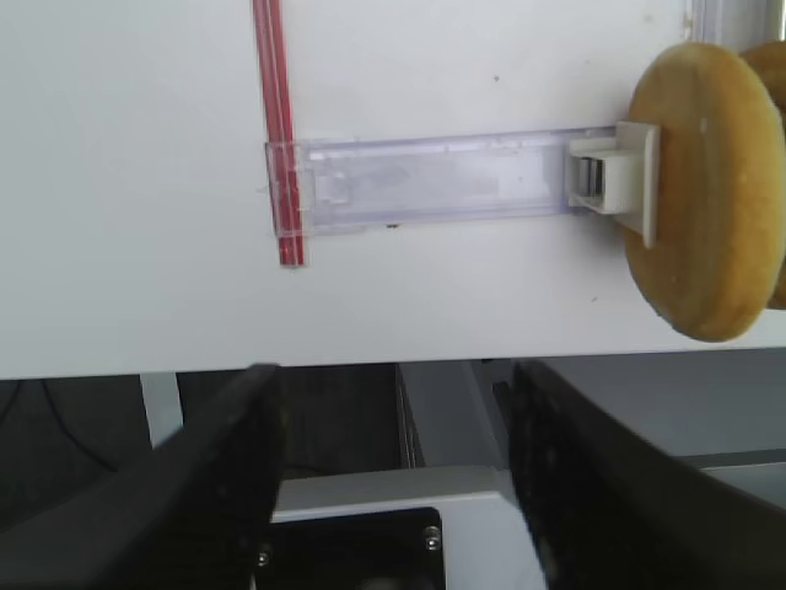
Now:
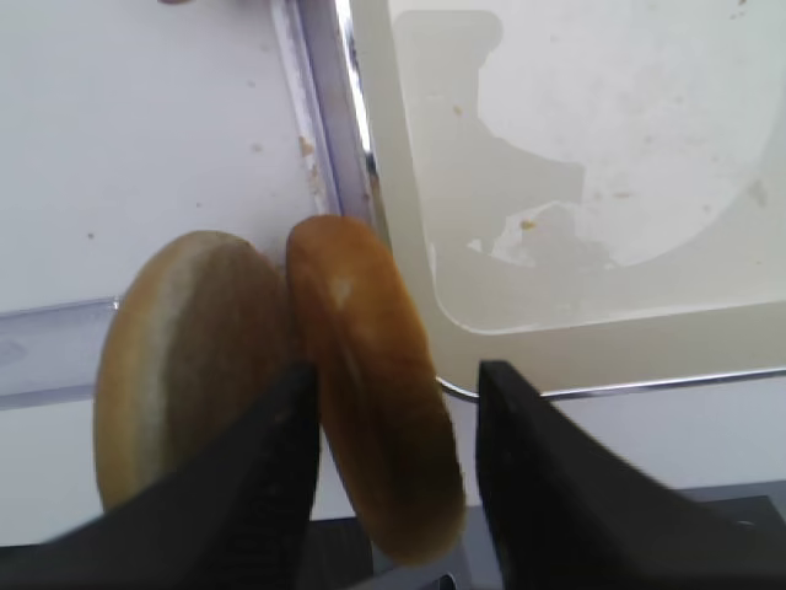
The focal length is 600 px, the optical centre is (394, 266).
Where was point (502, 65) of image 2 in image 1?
out of view
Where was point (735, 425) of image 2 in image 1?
out of view
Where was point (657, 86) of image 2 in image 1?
out of view
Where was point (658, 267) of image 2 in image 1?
out of view
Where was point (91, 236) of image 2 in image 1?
[496, 79]
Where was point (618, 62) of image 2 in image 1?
out of view
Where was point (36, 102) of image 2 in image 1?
out of view
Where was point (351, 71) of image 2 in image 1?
out of view
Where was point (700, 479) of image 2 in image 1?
out of view
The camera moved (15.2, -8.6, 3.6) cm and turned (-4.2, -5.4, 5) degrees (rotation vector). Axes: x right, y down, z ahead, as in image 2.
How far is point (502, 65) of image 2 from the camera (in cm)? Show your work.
Same point in image 1: out of view, so can't triangulate
Depth ≈ 16.7 cm
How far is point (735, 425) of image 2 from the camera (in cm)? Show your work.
Same point in image 1: out of view, so can't triangulate
Depth ≈ 20.6 cm
